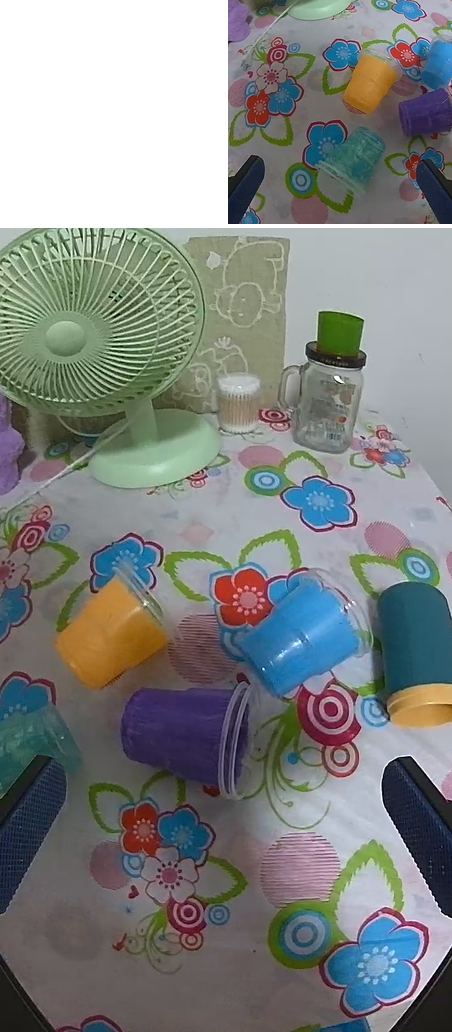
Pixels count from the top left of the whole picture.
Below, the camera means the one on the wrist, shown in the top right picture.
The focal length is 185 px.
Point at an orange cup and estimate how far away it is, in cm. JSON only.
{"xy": [370, 82], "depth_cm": 26.2}
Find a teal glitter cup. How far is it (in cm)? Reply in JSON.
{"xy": [354, 162], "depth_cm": 21.5}
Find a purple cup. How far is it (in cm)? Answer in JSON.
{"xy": [427, 111], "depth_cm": 23.6}
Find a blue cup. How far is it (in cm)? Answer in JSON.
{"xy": [442, 62], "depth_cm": 26.9}
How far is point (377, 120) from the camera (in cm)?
30.0
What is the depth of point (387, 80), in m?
0.267
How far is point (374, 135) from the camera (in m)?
0.242
